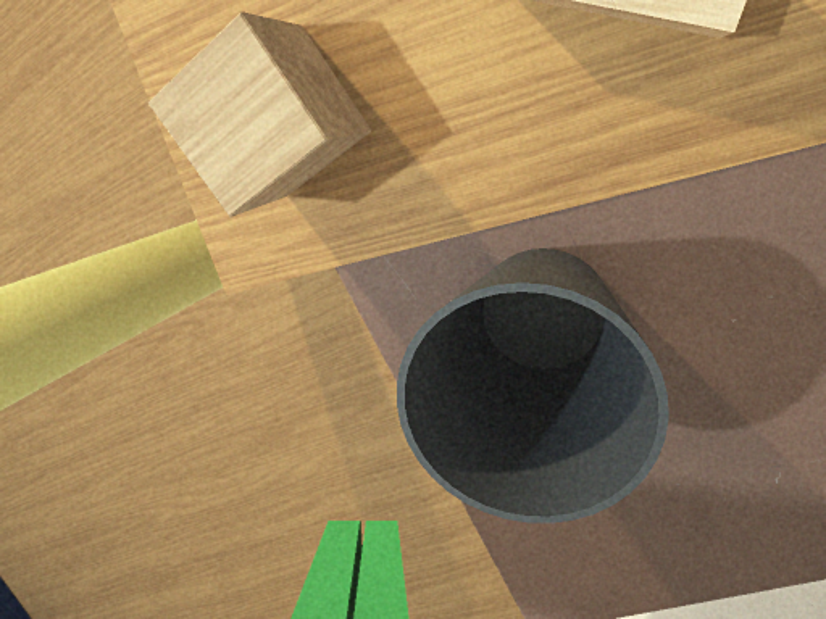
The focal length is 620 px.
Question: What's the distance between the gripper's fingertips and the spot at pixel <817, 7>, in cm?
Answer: About 26.0 cm from the spot at pixel <817, 7>.

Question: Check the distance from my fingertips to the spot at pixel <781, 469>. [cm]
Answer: Looks like 27.0 cm.

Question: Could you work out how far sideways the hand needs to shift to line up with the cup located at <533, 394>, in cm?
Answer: Close to 6.3 cm right.

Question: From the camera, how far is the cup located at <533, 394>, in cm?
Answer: 29.1 cm from the camera.

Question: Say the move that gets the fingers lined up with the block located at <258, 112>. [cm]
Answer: Jog 5.5 cm left and 3.9 cm up.

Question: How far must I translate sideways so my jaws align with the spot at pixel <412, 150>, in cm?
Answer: From here, 0.5 cm right.

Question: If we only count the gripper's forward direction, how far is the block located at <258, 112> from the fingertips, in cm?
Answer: Around 17.7 cm forward.

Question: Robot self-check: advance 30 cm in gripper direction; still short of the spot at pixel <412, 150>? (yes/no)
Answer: No

